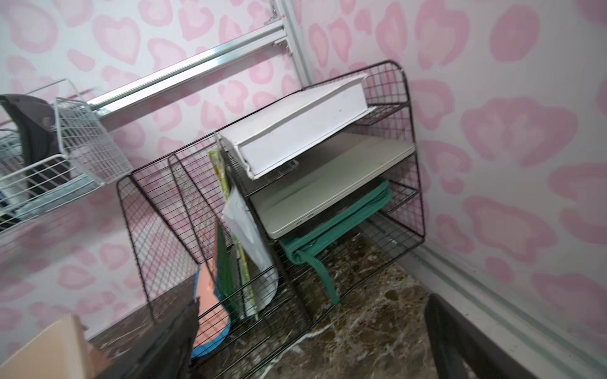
How far would the fingers have to move in a straight line to touch the white box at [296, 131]? In centimeters, please.

18.4 centimeters

